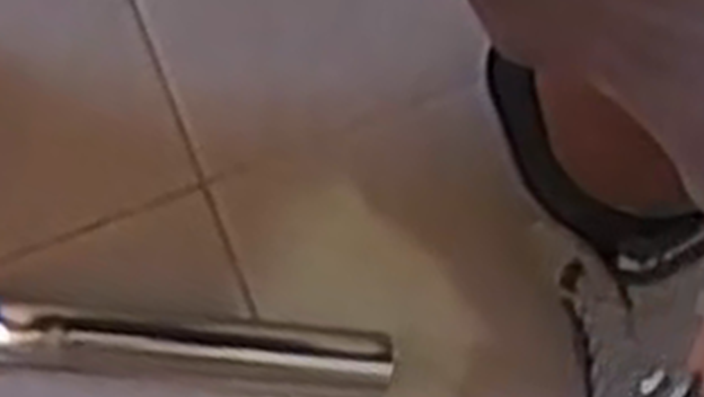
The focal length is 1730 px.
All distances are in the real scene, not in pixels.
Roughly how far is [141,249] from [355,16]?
154 mm

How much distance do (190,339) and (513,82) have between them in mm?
190

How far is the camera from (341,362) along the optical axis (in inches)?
31.61

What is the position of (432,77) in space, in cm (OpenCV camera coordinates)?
(3.9, -5.8, 83.8)

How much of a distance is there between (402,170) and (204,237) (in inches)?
3.95

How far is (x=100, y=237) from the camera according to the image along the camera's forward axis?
0.816m

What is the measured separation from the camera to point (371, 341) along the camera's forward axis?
2.651ft

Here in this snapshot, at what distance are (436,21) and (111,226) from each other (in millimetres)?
186

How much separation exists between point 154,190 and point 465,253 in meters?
0.151

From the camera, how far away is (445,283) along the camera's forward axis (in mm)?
821

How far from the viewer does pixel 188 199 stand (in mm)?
824

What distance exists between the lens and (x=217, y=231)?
823 mm

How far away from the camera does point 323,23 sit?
0.842 m

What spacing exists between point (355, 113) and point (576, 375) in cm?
16.2

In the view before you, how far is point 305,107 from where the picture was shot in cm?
83.6

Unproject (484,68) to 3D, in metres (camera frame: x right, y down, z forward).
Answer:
(0.064, -0.063, 0.835)

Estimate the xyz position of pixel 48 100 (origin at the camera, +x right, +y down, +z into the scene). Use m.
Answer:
(-0.145, -0.047, 0.821)

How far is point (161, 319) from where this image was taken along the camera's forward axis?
810 mm
